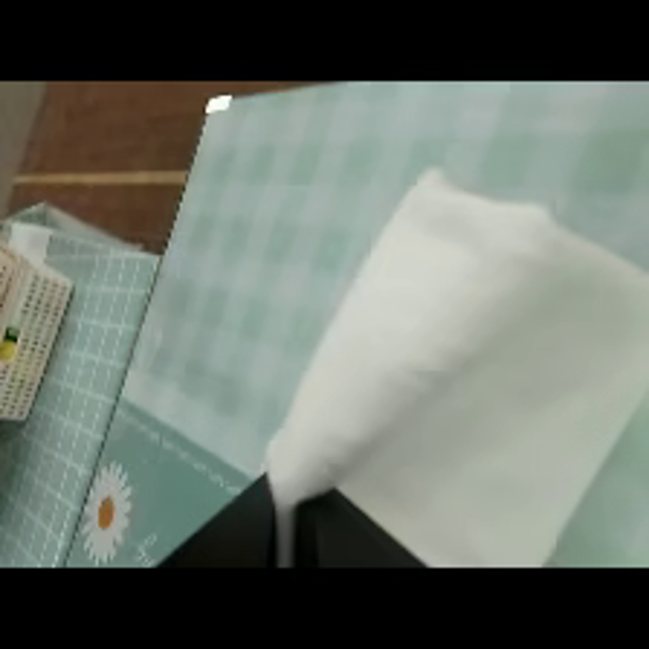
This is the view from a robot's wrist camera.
Operator: So is the spot at <102, 409> further from the camera than 50 cm, would you say?
[a] No [b] Yes
Robot: [b] Yes
Operator: How far away does the spot at <334, 241> sit from the point where this was shot?
[a] 58.2 cm [b] 40.0 cm
Robot: [a] 58.2 cm
Operator: Depth of the spot at <108, 354> from the viewer?
[a] 24.1 cm [b] 46.2 cm [c] 88.7 cm [d] 12.6 cm
Robot: [c] 88.7 cm
Operator: Let me know the depth of the spot at <325, 207>.
[a] 89.3 cm [b] 133.1 cm [c] 60.0 cm
Robot: [c] 60.0 cm
Operator: Estimate the camera's range to the spot at <447, 140>.
[a] 49.8 cm [b] 34.1 cm
Robot: [a] 49.8 cm
Operator: Is the distance from the camera to the spot at <265, 169> greater than the distance to the spot at <320, 250>?
[a] No [b] Yes
Robot: [b] Yes
